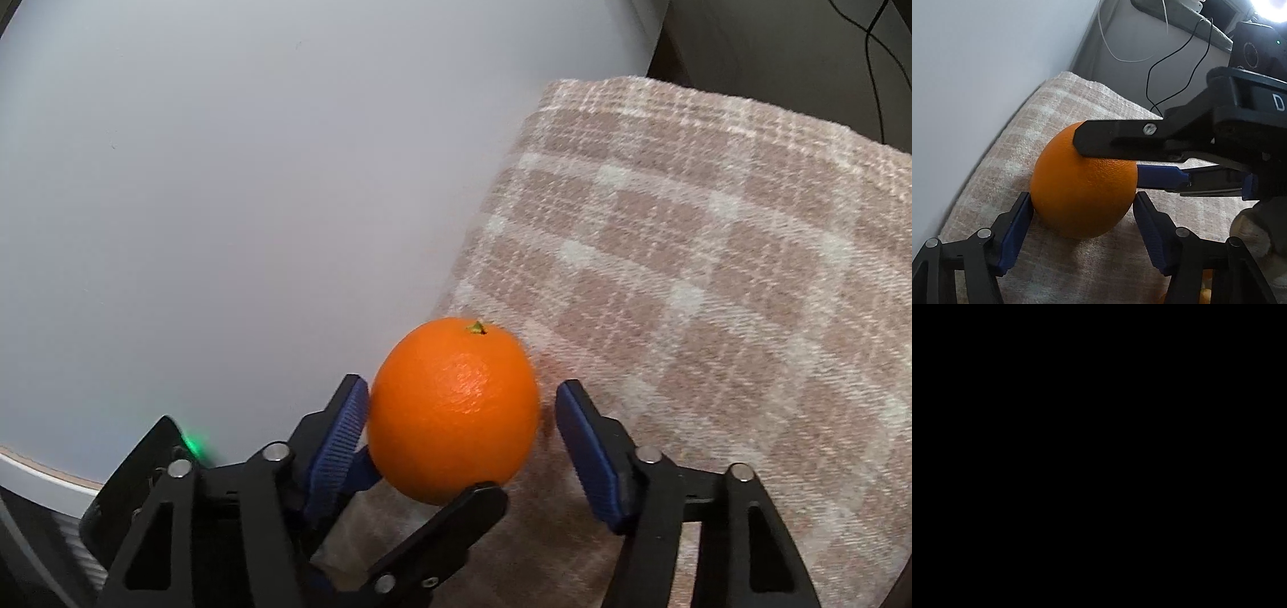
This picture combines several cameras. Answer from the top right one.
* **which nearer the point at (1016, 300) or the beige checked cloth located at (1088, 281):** The point at (1016, 300).
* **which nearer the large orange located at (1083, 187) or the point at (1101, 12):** The large orange located at (1083, 187).
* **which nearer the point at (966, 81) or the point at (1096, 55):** The point at (966, 81).
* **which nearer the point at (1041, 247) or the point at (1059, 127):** The point at (1041, 247).
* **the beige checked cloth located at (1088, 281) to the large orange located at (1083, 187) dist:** 6.8 cm.
